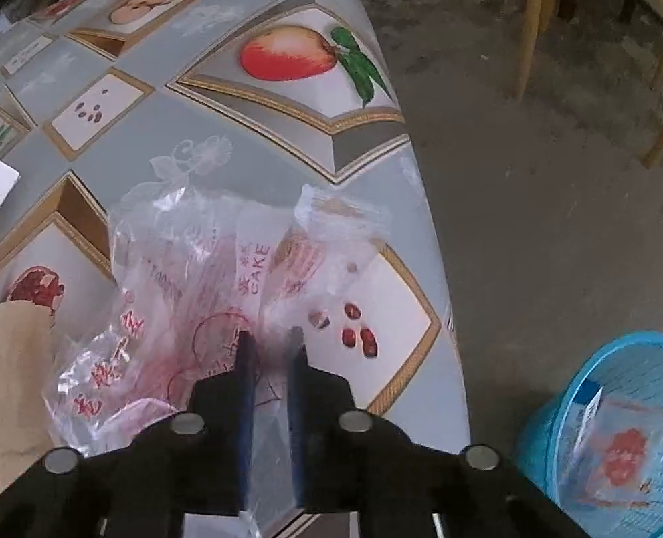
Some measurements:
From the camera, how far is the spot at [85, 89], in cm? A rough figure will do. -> Approximately 23 cm.
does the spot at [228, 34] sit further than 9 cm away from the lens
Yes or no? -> yes
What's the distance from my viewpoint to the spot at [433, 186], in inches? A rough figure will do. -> Around 28 in.
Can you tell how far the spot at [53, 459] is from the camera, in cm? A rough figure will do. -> I'd say 6 cm.
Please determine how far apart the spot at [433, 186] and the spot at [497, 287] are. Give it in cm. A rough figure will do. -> Just about 22 cm.
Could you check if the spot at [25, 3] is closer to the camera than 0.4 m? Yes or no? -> no
